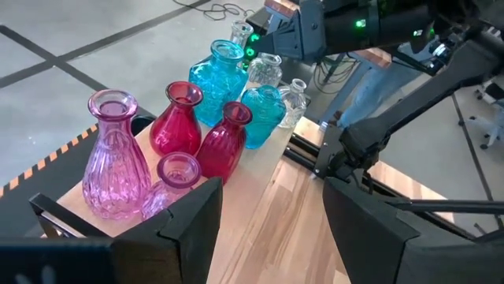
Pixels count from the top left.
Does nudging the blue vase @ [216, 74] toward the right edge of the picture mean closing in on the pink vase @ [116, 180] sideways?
no
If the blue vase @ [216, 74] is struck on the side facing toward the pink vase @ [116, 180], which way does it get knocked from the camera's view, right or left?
right
